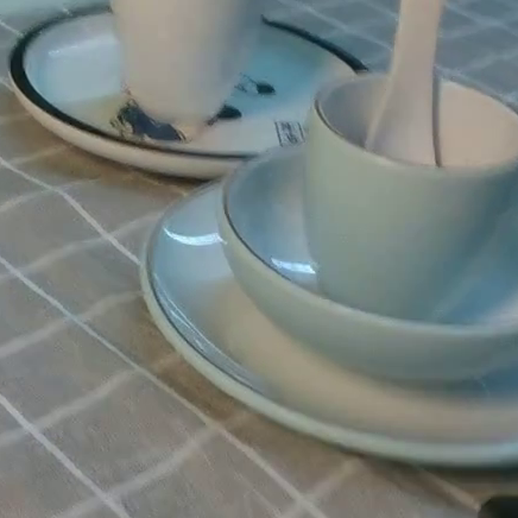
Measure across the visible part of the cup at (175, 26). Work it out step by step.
Physical span ≈ 6.6 cm
Opposite edges: (114, 13), (251, 42)
Apparent span = √((251 − 114)² + (42 − 13)²) = 140 px
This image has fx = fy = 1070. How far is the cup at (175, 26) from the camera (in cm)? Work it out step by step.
Depth = focal length × physical span / apparent span = 1070 × 6.6 / 140 = 50.4 cm
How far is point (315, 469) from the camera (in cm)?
34.7
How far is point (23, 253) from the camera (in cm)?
43.6
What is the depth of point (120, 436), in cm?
35.2
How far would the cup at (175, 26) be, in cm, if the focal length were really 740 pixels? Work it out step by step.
Depth = focal length × physical span / apparent span = 740 × 6.6 / 140 = 34.9 cm
